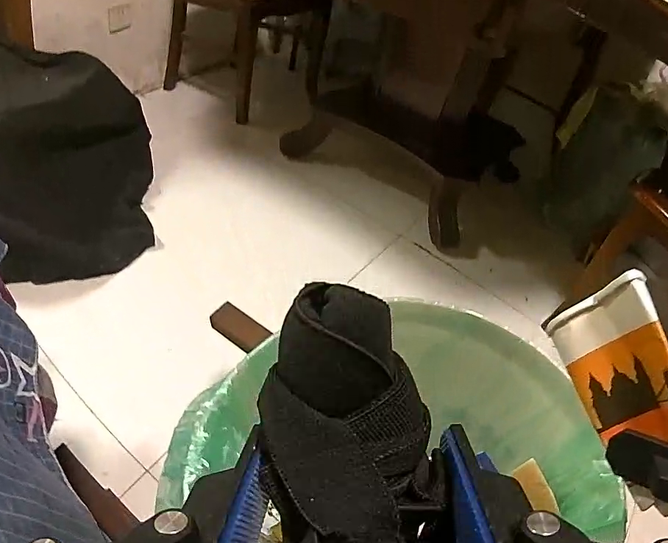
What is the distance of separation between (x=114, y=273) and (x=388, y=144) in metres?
0.69

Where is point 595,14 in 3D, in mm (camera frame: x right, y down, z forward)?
(297, -315, 404)

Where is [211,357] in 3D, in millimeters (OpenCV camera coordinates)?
(-221, 150, 780)

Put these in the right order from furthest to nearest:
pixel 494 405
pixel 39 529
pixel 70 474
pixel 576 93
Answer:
1. pixel 576 93
2. pixel 70 474
3. pixel 494 405
4. pixel 39 529

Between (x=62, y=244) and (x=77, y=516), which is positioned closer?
(x=77, y=516)

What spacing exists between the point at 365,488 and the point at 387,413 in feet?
0.06

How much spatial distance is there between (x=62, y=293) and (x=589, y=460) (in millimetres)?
937

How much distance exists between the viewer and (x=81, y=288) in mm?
834

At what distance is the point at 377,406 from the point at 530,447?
0.23 m

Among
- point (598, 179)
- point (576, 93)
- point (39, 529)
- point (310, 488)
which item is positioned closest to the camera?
point (310, 488)

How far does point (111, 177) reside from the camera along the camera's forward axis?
98.7 centimetres

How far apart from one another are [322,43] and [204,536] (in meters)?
1.61

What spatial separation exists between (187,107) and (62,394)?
3.456 ft

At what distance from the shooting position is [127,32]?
124.0cm

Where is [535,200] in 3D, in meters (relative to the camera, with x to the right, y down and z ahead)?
(0.637, -0.240, 1.335)

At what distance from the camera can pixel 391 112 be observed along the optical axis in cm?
112.4

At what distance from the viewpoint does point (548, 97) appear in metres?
1.44

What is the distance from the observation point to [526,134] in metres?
1.51

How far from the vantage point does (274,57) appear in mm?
1802

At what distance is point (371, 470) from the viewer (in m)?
0.09

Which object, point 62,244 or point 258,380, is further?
point 62,244

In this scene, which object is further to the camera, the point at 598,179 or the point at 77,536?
the point at 598,179

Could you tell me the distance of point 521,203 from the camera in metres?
1.30
